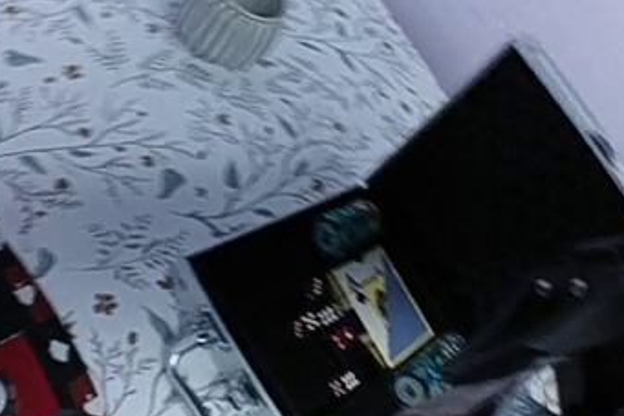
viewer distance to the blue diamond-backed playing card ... 502mm
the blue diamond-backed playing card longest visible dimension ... 91mm
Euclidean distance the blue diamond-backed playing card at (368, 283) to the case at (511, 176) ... 145mm
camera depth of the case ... 465mm
